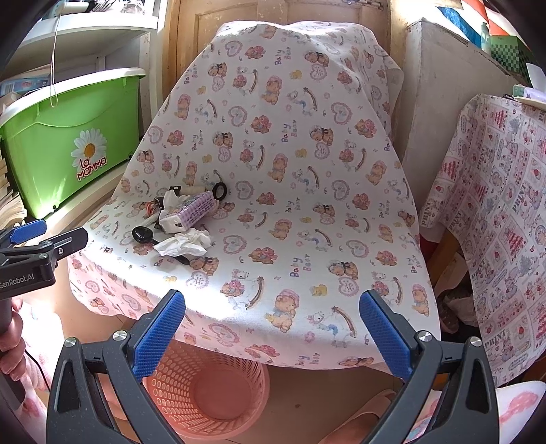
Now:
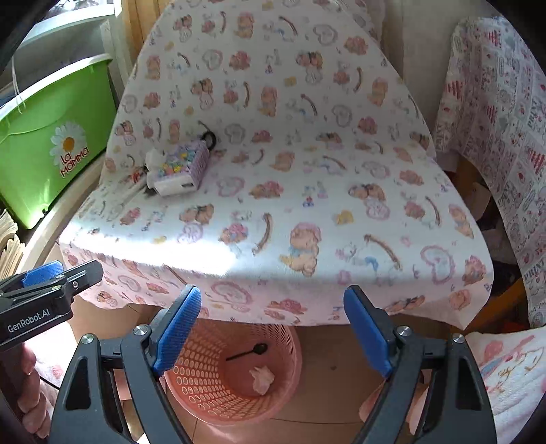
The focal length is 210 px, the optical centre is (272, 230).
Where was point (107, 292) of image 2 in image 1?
[101, 299]
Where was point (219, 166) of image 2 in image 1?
[227, 221]
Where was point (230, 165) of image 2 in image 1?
[236, 223]
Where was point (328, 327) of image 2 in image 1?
[294, 370]
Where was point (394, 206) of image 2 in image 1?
[363, 284]
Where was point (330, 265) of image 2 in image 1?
[301, 326]
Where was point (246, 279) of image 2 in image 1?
[238, 326]
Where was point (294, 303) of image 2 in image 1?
[270, 348]
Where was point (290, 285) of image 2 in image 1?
[269, 336]
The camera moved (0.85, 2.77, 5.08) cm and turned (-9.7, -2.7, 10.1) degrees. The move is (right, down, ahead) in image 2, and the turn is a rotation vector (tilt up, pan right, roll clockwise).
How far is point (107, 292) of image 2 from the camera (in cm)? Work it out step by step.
In image 1: (101, 299)
Lens distortion: too large to triangulate
Estimated depth ≈ 31.1 cm
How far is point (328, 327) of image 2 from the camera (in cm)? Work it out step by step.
In image 1: (294, 370)
Lens distortion: too large to triangulate
Estimated depth ≈ 48.9 cm
